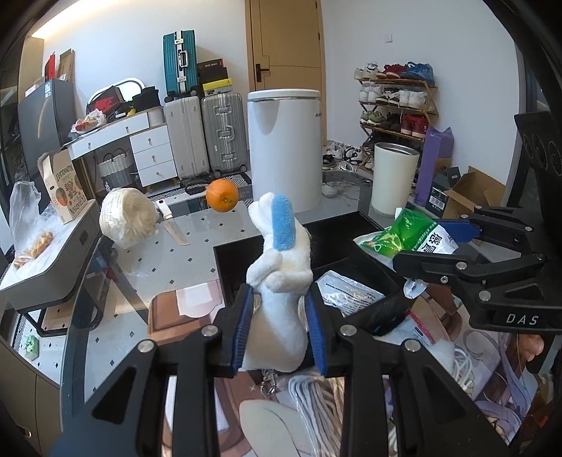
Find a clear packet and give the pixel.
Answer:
(351,294)

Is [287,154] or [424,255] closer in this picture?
[424,255]

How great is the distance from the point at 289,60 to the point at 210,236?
243.3cm

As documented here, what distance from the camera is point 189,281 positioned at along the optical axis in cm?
26.8

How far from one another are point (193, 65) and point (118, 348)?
1928 millimetres

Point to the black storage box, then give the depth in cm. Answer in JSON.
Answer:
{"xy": [232, 262], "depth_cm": 21.6}

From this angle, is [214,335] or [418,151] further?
[418,151]

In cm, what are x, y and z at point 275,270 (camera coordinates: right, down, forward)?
(-0.2, 2.0, 11.4)

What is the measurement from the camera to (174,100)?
1.35m

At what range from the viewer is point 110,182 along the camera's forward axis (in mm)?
1482

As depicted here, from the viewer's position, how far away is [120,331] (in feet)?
0.64

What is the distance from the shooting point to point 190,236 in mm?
354

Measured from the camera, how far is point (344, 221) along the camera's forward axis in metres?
0.25

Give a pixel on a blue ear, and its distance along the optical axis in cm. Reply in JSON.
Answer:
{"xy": [284, 224], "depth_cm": 12.2}

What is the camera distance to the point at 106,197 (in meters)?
0.31

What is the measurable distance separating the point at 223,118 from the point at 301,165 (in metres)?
1.54

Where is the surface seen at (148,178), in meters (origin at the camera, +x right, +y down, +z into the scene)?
(-1.152, -0.487, 1.596)

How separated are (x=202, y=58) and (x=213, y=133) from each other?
0.92 meters

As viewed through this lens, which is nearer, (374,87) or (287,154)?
(287,154)

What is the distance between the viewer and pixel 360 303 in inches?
8.22
